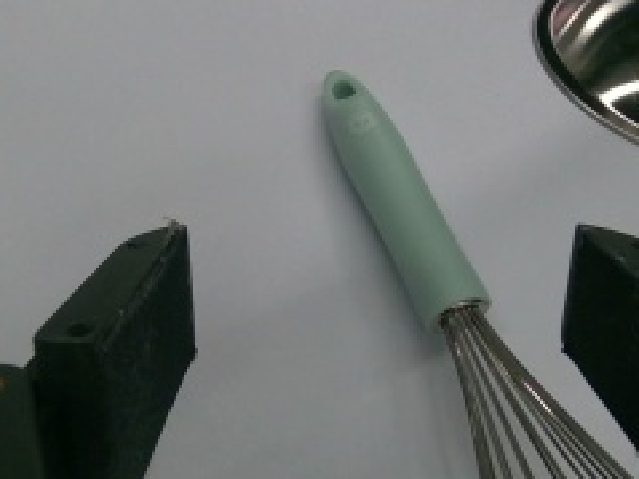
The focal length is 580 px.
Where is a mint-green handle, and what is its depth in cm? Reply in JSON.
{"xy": [437, 274], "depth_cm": 18.1}
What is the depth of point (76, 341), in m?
0.067
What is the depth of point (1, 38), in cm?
26.4
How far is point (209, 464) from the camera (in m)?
0.169
